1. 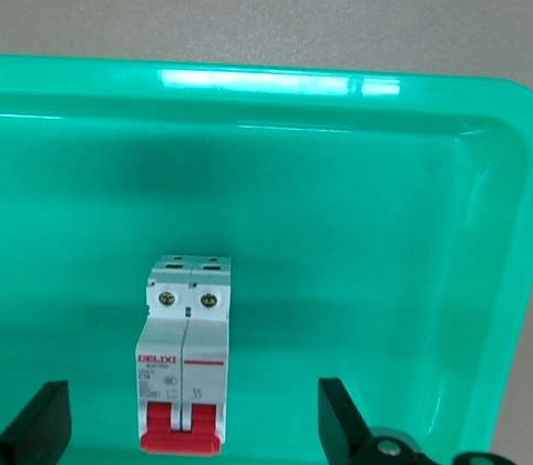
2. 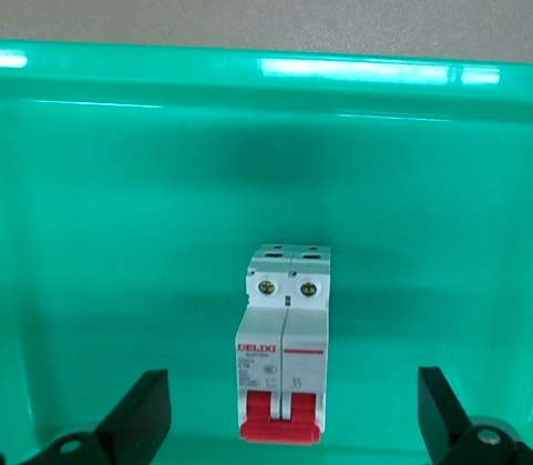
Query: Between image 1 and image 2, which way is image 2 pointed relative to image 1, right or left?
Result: left
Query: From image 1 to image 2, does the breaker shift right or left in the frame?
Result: right
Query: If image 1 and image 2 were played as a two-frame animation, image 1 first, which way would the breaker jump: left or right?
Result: right
